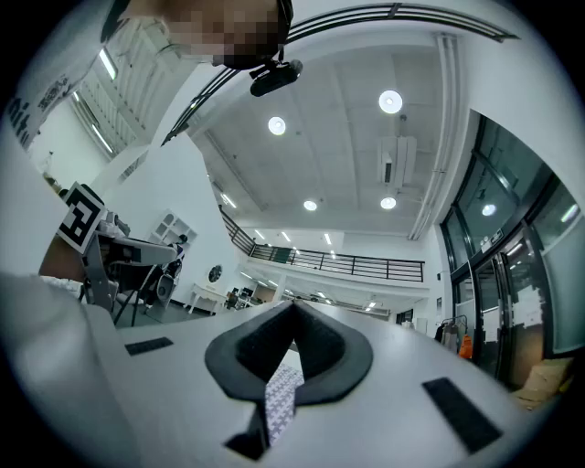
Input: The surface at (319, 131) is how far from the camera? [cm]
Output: About 366.2 centimetres.
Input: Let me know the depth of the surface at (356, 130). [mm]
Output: About 3273 millimetres.
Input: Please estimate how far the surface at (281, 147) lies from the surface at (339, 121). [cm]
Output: About 217.0 centimetres.
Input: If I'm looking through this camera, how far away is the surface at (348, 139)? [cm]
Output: About 360.0 centimetres.
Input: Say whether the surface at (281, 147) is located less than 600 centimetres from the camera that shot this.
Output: Yes.
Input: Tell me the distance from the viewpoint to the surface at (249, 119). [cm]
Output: About 374.7 centimetres.
